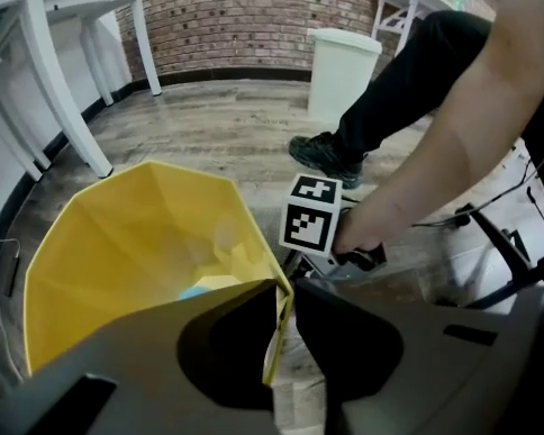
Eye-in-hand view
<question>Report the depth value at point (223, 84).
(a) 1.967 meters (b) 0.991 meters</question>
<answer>b</answer>
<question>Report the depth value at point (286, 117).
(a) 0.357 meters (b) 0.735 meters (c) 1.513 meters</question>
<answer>b</answer>
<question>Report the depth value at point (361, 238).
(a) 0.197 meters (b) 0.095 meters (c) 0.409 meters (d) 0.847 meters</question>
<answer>a</answer>
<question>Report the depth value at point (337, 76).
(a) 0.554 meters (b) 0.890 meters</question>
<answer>a</answer>
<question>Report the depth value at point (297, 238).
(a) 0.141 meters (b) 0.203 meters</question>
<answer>b</answer>
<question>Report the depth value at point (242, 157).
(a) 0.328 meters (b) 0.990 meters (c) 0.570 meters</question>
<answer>c</answer>
